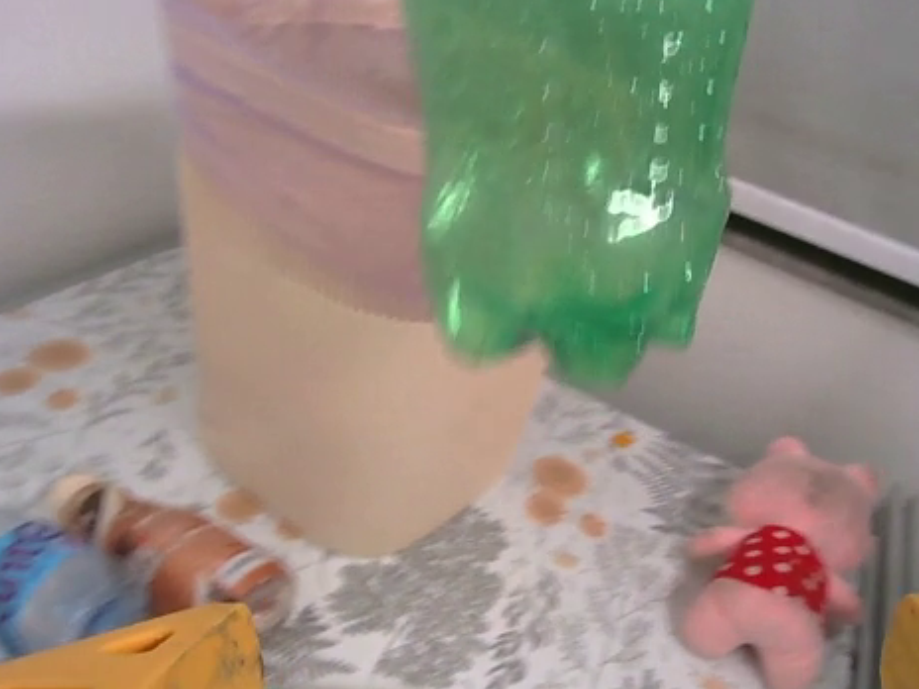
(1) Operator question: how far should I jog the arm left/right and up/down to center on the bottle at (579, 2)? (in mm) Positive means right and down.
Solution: 1, -69
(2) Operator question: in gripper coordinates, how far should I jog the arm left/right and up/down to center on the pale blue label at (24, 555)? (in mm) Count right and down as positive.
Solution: -265, 181
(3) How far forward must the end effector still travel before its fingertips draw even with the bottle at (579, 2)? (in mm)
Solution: 58
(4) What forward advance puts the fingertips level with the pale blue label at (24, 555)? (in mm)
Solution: 226
